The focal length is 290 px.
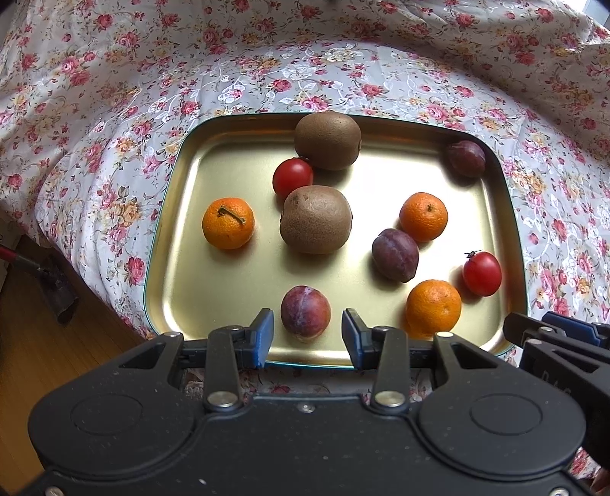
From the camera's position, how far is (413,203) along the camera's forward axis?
0.713 feet

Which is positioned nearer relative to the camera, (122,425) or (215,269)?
(122,425)

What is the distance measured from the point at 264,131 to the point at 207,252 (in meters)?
0.132

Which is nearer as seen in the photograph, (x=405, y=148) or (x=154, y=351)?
(x=154, y=351)

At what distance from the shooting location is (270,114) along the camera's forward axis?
0.799 ft

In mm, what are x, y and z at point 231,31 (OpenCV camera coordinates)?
(-125, -357, 354)

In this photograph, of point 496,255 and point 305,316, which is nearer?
point 305,316

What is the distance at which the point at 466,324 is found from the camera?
8.31 inches

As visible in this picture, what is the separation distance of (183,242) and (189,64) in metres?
0.314

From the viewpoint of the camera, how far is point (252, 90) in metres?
0.306

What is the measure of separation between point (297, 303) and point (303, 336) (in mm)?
25

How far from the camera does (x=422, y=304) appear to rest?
0.613 ft

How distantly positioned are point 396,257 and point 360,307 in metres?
0.050

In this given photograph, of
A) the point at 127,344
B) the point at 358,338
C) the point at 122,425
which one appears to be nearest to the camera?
the point at 122,425

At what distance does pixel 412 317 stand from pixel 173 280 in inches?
7.85

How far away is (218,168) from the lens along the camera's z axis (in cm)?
26.4

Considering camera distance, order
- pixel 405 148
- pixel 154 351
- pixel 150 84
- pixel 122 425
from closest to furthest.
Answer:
pixel 122 425, pixel 154 351, pixel 405 148, pixel 150 84

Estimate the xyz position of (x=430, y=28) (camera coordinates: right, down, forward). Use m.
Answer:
(0.171, -0.306, 0.280)

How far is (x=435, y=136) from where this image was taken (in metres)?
0.248

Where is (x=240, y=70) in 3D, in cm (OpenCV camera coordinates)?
(-9.2, -24.2, 32.6)

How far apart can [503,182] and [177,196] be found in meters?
0.310

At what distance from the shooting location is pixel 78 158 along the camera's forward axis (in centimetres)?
29.4

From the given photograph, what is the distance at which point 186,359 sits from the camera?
0.089m
